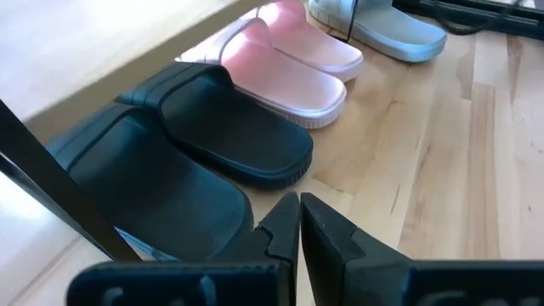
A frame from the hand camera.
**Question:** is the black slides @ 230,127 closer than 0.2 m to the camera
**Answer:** No

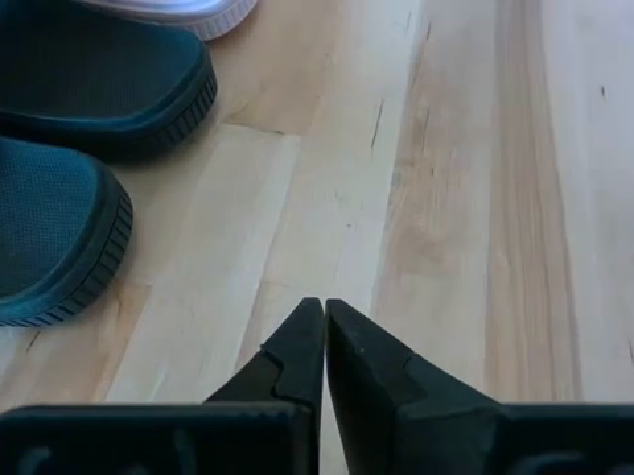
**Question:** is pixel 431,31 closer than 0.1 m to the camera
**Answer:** No

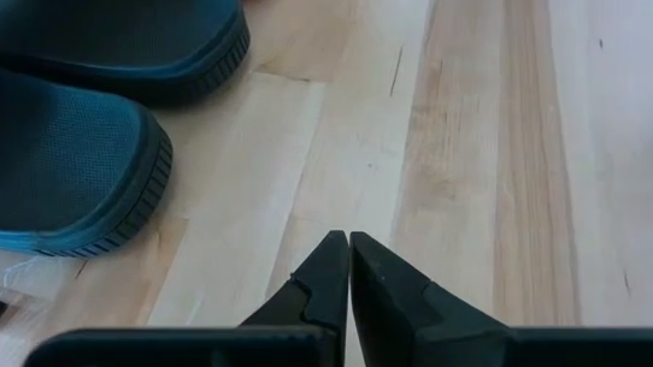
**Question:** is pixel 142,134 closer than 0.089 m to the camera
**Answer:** No

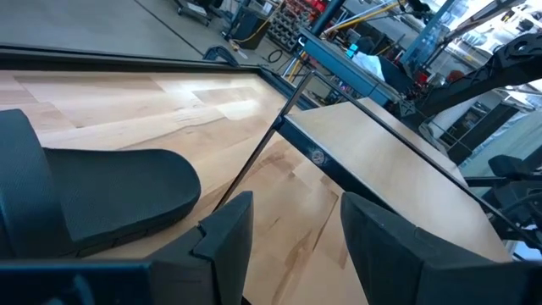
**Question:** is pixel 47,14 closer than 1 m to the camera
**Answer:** No

